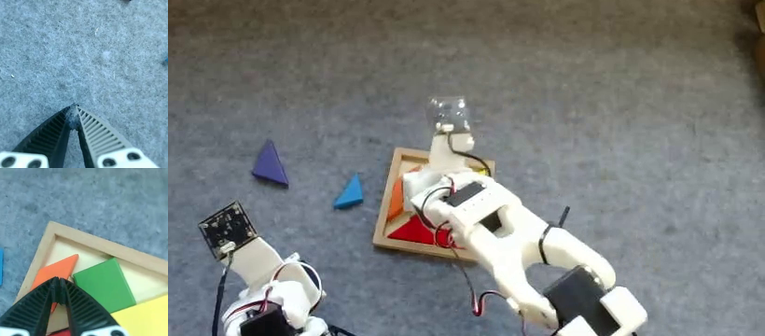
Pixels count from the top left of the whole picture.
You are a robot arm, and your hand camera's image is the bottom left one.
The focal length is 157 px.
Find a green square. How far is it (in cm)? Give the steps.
Location: (104, 285)
Edge pixels: (94, 266), (113, 312)
Span in the image = sqrt((113 - 94)^2 + (312 - 266)^2) = 50 px
Real span: about 3.4 cm
Distance = focal length * real span / span in the image = 157 * 3.4 / 50 = 10.7 cm
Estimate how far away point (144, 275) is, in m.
0.115
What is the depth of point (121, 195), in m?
0.130
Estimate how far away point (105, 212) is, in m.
0.132
